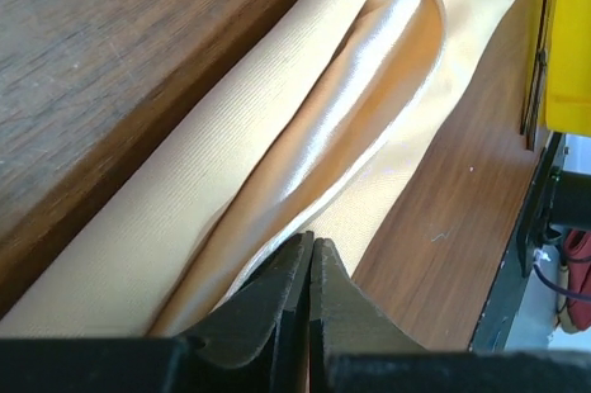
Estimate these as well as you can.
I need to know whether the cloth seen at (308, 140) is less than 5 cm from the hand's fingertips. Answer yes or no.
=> yes
